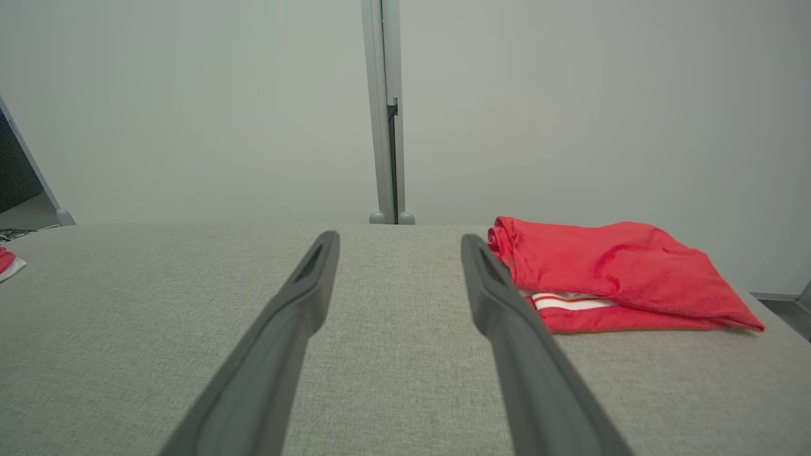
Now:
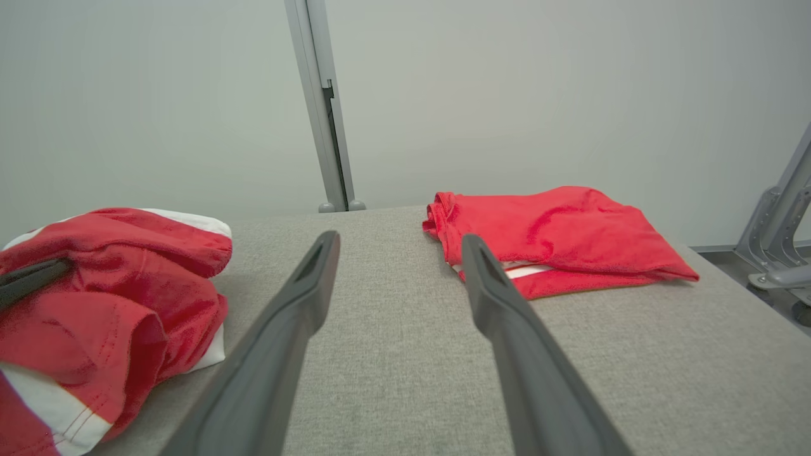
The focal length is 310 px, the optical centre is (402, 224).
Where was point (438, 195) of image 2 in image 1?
[500, 219]
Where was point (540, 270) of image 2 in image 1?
[604, 304]
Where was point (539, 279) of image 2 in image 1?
[604, 314]
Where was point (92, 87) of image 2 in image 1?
[182, 90]
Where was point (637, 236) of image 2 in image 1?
[703, 281]
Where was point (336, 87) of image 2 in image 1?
[400, 105]
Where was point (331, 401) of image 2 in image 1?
[410, 403]
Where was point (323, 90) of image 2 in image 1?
[388, 107]
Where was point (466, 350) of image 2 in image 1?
hidden
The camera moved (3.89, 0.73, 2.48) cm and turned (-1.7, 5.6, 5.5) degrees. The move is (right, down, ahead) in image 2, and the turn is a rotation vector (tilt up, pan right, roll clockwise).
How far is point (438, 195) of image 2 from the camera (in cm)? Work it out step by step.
Match in image 1: (500, 219)
Lens distortion: small
Without the rotation = (500, 219) rotated by (1.7, -5.6, -5.5) degrees = (466, 202)
Shift in x = 466 - 438 = 28 px
Pixels from centre = 466 - 402 = 64 px
Depth = (focal length · move right - pixels from centre · move ahead) / shift = (310 · 3.89 - 64 · 2.48) / 28 = (1205.9 - 158.72) / 28 = 1047.18 / 28 = 37.4 cm
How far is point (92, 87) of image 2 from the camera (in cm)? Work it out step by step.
Match in image 1: (182, 90)
Lens distortion: too large to triangulate
Depth ≈ 57.7 cm
